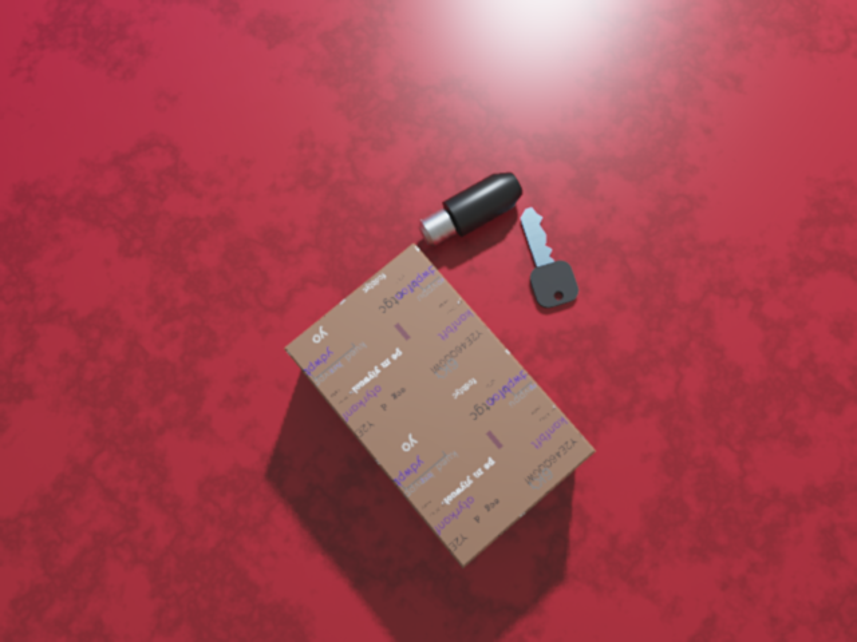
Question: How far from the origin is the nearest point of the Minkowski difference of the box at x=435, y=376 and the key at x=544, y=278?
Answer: 3 centimeters

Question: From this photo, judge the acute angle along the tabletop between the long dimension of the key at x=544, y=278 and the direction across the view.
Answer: 73°

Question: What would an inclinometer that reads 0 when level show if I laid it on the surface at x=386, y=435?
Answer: 0°

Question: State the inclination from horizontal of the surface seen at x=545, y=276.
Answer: 0°

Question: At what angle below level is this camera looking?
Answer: 79°

